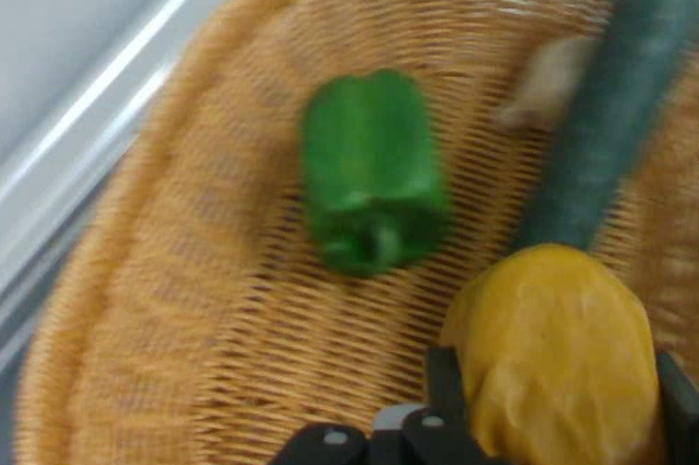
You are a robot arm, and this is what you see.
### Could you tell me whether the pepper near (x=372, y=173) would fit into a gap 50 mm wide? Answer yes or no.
No.

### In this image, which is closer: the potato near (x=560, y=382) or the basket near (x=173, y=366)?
The potato.

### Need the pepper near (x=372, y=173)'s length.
88 mm.

